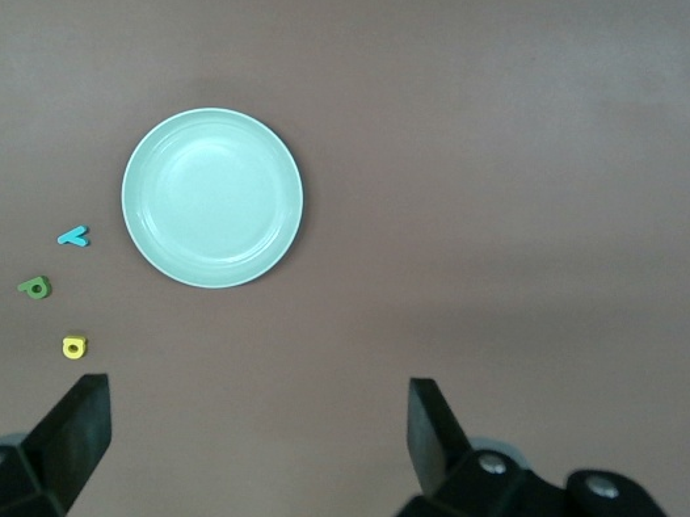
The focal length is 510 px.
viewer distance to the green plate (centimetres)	57.2
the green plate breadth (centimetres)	20.0
